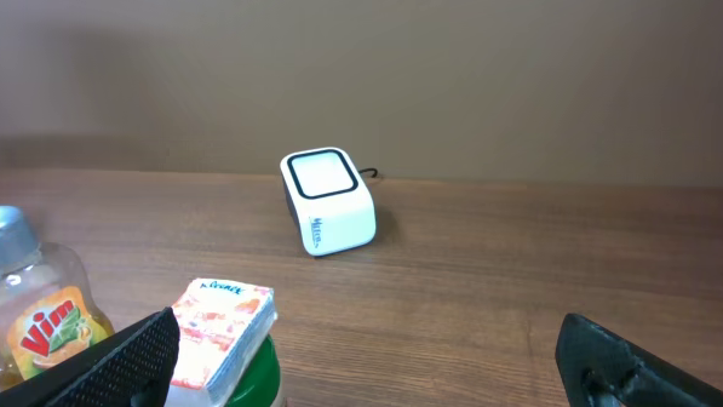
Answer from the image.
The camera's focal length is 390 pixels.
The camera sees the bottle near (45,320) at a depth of 0.233 m.
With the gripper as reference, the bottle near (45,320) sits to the left.
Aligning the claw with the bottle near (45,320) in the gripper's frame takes 0.194 m left and 0.098 m down.
